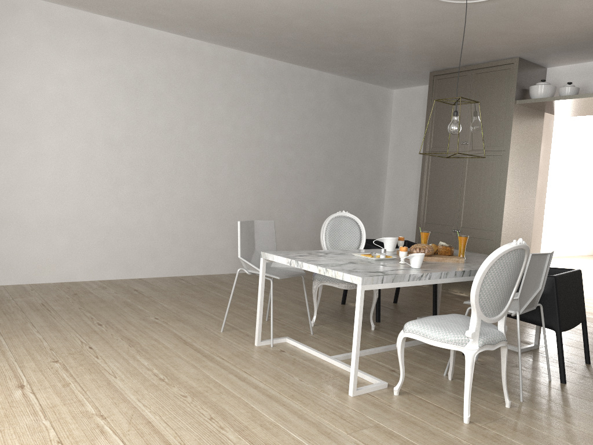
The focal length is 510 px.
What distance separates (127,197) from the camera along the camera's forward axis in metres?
4.83

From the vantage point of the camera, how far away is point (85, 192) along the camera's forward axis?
181 inches

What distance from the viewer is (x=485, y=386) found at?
274cm

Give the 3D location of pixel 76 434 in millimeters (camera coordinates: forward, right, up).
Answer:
(1931, -829, -798)

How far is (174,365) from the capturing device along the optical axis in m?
2.72

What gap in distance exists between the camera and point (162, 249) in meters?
5.09

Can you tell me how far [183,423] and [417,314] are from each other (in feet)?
8.68

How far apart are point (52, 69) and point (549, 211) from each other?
8936 mm

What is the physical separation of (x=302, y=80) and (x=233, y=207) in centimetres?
169

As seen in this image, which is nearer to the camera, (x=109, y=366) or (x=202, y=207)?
(x=109, y=366)

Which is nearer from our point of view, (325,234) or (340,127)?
(325,234)

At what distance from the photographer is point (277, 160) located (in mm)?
5824

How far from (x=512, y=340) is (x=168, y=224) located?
327cm

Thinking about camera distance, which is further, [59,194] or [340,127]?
[340,127]

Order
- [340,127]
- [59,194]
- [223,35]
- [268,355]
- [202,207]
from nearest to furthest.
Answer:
[268,355] < [59,194] < [223,35] < [202,207] < [340,127]

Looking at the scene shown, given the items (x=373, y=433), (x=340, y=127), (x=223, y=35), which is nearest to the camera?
(x=373, y=433)

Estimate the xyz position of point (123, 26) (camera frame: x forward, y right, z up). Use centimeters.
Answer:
(466, -157, 178)

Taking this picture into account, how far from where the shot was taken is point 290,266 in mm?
3544

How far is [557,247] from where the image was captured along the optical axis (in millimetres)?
10021

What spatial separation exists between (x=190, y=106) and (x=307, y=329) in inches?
106

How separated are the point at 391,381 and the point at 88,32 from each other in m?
3.84

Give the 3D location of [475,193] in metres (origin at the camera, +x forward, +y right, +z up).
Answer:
(5.27, 1.84, 0.30)

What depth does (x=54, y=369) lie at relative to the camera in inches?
100
